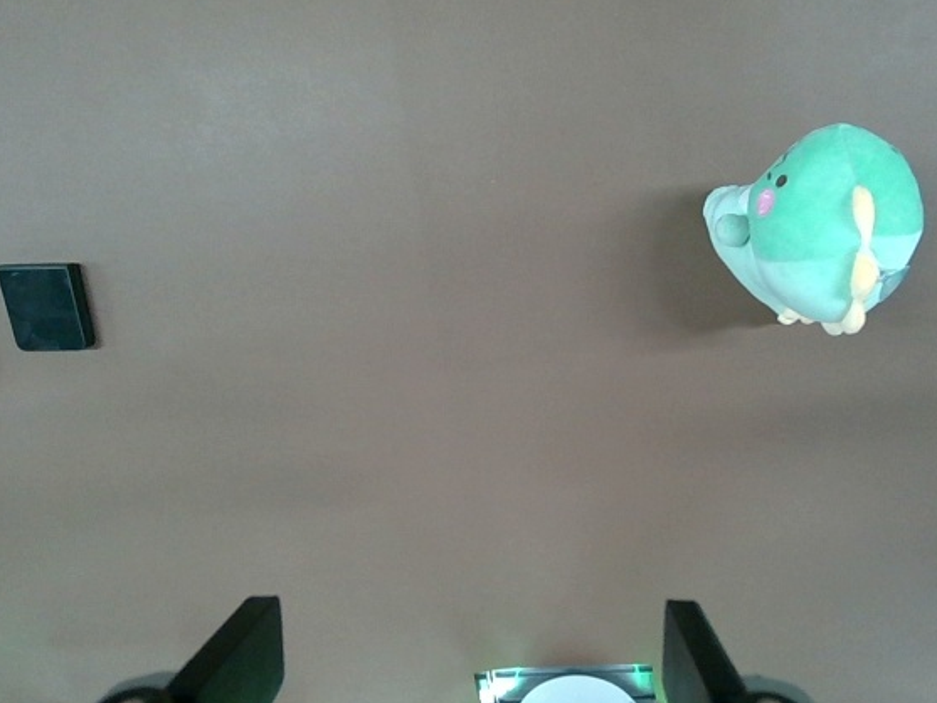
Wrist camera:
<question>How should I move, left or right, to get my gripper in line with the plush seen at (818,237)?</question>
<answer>right</answer>
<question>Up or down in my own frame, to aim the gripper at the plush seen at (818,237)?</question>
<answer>up</answer>
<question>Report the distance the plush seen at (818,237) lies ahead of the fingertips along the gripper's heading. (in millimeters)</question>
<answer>251 mm</answer>
